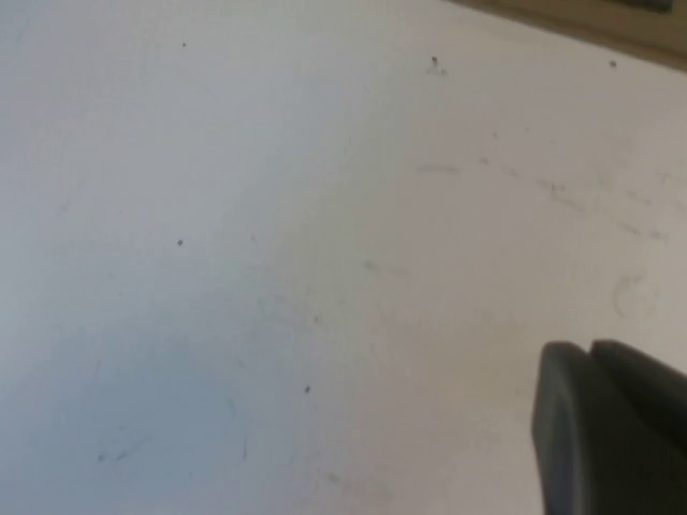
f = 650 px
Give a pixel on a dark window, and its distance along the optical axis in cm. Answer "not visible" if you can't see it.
not visible

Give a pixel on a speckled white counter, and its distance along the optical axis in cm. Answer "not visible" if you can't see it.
(216, 269), 39 cm

